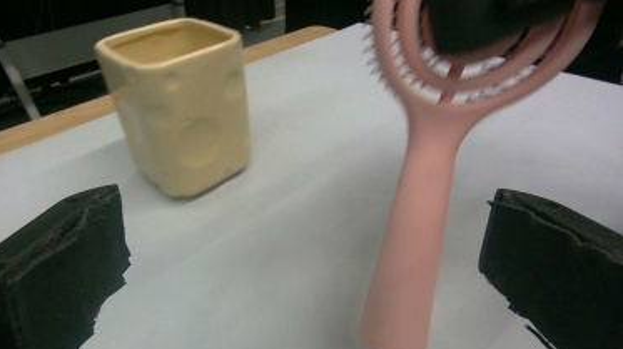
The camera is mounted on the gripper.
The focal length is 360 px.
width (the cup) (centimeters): 9
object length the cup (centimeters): 13
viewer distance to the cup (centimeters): 22
